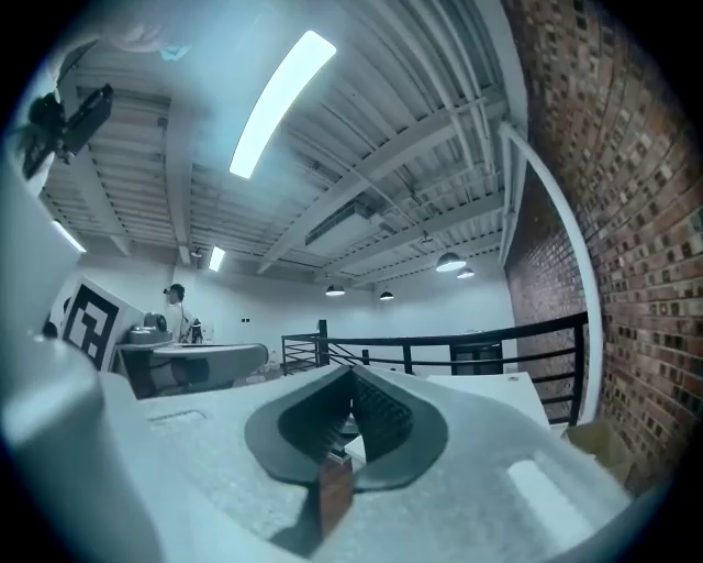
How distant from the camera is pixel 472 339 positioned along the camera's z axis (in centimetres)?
106.9

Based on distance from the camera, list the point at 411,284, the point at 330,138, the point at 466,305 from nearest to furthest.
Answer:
the point at 330,138, the point at 466,305, the point at 411,284

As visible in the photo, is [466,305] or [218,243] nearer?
[218,243]

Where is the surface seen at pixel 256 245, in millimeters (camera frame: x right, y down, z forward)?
(-2199, -828, 3424)

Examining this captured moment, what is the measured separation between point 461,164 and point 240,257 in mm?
5038

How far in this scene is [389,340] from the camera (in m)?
1.596

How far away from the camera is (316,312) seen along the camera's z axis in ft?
17.554

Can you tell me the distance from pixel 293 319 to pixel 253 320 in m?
1.189

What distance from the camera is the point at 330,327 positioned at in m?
5.553

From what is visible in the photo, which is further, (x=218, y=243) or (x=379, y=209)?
(x=218, y=243)

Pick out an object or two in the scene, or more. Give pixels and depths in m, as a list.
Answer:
- table (483, 385): 0.659 m

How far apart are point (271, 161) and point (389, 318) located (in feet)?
21.346

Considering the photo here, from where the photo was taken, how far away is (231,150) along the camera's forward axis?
1300 millimetres

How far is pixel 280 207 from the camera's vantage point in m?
2.403

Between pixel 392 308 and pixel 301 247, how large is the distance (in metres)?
4.625

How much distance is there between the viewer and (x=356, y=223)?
8.198 ft

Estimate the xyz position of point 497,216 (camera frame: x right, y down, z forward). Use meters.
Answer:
(3.205, -1.473, 2.869)

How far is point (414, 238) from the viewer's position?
10.566ft
